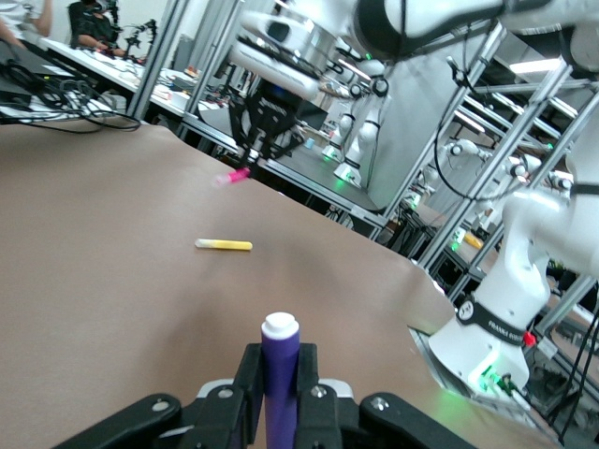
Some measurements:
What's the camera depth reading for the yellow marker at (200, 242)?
The camera is separated from the yellow marker at (200, 242) by 68.1 centimeters.
